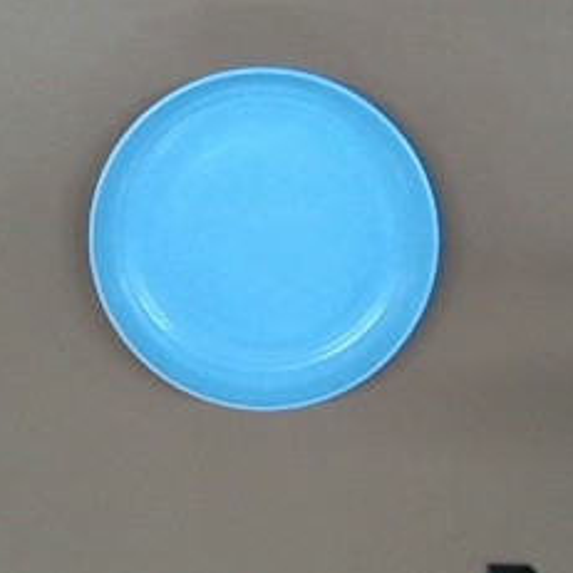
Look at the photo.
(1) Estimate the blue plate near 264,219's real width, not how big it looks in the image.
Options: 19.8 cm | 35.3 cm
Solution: 19.8 cm
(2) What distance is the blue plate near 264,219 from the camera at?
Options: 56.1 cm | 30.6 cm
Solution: 56.1 cm
